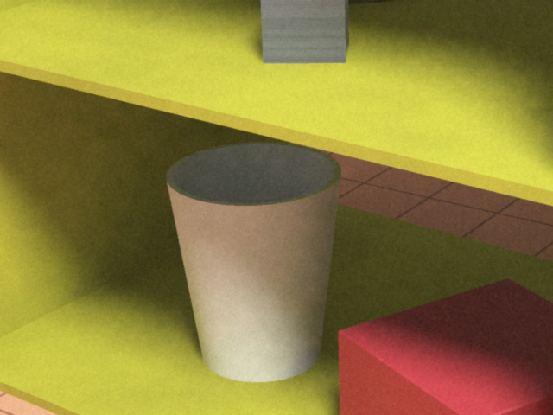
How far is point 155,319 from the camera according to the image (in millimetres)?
785

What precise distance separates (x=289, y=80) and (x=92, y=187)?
21.1 cm

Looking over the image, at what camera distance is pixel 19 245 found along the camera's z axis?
30.28 inches

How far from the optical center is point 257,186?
2.466 ft

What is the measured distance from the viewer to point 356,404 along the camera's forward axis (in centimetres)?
65.4

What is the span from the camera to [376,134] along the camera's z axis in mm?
558

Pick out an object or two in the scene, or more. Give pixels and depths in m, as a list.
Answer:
- cup (257, 253): 0.688 m

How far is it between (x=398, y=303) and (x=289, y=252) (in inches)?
4.68

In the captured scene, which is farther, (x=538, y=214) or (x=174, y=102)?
(x=538, y=214)

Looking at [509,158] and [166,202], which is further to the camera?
[166,202]

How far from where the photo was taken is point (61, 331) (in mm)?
777

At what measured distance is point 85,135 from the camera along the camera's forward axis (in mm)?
789

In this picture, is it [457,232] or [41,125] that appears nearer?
[41,125]

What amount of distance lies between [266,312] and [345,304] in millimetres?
98

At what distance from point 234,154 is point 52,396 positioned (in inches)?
5.53

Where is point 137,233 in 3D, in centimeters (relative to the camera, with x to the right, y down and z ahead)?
(-7.3, 1.4, 83.6)

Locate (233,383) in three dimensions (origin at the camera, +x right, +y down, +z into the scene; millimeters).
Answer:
(-20, 80, 722)

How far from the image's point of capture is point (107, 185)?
0.809 metres
